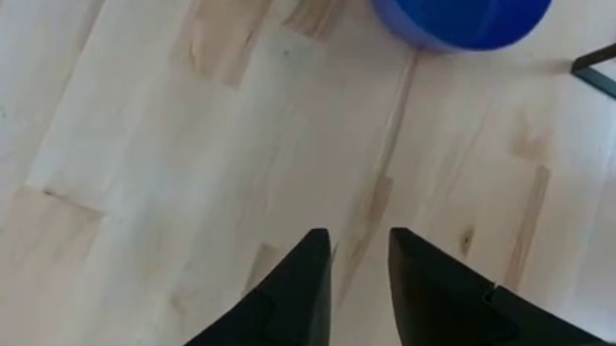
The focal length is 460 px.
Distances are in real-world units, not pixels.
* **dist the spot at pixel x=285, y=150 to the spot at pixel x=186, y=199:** 65 millimetres.
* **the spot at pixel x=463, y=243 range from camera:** 304 millimetres.
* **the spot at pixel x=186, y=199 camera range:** 270 millimetres.
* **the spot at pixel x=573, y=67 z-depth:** 326 millimetres.
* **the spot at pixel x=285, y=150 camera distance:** 283 millimetres.
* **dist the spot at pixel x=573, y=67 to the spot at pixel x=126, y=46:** 303 millimetres.
